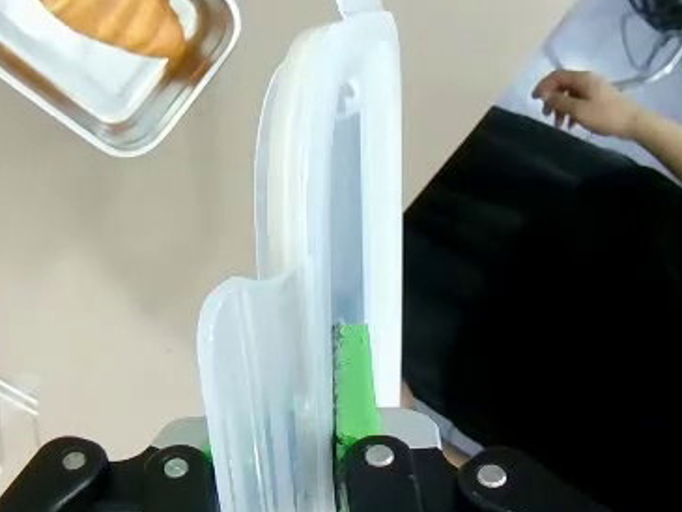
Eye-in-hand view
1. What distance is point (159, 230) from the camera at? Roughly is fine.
50 cm or so.
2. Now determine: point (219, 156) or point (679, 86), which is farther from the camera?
Point (679, 86) is farther.
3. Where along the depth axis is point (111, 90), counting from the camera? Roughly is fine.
It's roughly 44 cm from the lens.
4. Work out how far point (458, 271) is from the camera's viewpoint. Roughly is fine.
Around 74 cm.
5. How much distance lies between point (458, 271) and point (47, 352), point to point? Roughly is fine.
approx 44 cm
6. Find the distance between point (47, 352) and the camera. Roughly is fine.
That's 49 cm.
